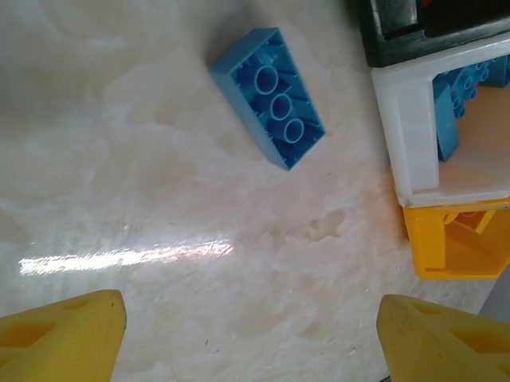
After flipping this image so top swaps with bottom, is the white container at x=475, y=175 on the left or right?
right
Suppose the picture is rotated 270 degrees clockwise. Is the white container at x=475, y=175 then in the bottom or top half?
top
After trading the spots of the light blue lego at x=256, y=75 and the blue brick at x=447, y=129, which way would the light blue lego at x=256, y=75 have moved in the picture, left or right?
right
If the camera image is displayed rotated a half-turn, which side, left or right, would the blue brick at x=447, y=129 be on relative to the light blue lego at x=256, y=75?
left
